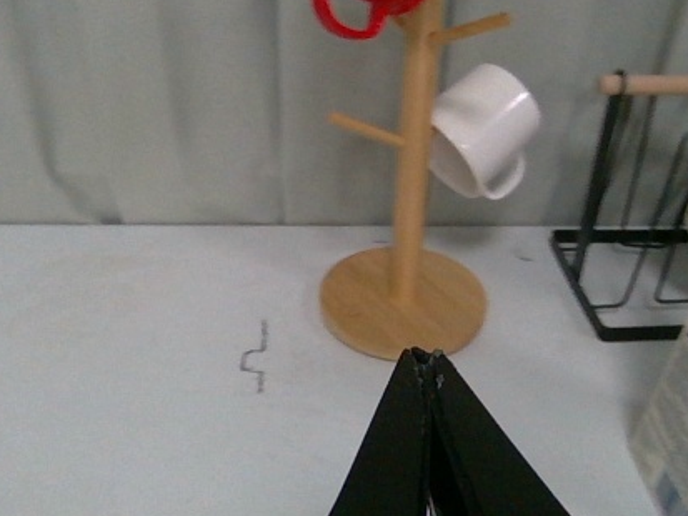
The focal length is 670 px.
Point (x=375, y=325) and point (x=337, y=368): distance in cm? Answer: 4.2 cm.
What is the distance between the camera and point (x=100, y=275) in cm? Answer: 54.1 cm.
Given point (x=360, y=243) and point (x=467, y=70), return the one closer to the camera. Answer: Point (x=467, y=70).
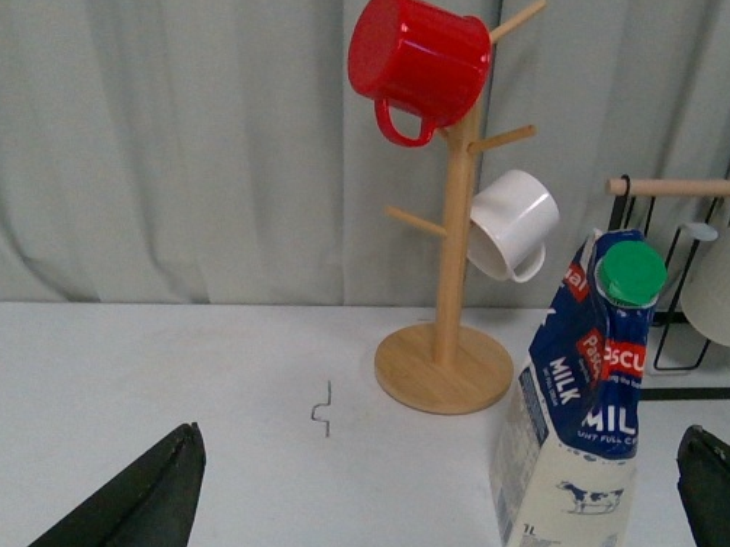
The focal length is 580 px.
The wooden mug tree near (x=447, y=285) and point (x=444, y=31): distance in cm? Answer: 19.7 cm.
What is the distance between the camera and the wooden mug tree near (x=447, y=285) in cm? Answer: 47.5 cm.
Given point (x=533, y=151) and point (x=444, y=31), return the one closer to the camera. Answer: Point (x=444, y=31).
